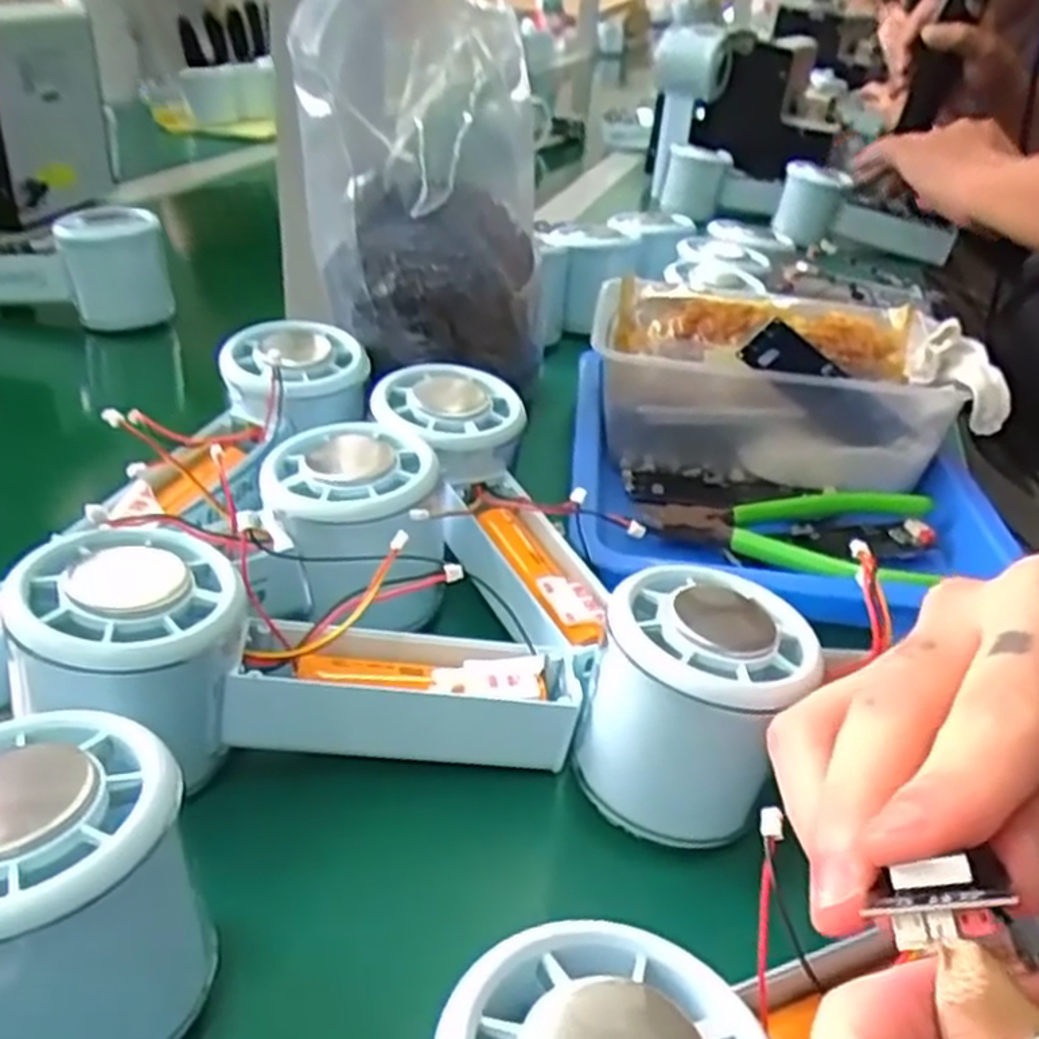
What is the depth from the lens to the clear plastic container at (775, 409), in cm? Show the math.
Edge pixels: (590, 338), (950, 428)
Physical size across the view ~ 17.0 cm
Size in pixels = sqrt((950 - 590)**2 + (428 - 338)**2) = 371 px
Focal length ~ 970 px
Distance from the camera = focal length * physical size / size in pixels = 970 * 17.0 / 371 = 44.4 cm
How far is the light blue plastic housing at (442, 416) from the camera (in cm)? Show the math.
Edge pixels: (370, 410), (526, 411)
Physical size across the view ~ 5.9 cm
Size in pixels = sqrt((526 - 370)**2 + (411 - 410)**2) = 156 px
Distance from the camera = focal length * physical size / size in pixels = 970 * 5.9 / 156 = 36.7 cm
